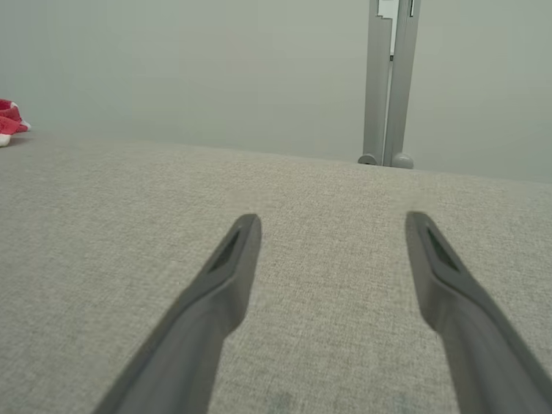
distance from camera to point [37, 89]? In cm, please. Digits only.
77.4
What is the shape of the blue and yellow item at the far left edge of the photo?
The item at the far left edge is red and white, not blue and yellow, and only part of its rounded, crumpled form is visible.
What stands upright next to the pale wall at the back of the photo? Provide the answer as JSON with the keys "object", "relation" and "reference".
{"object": "grey metal bars", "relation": "next to", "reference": "pale wall"}
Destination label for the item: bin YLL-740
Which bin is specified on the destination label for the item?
Bin YLL-740
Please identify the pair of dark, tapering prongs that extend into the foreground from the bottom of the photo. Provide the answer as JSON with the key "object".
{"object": "gripper fingers"}
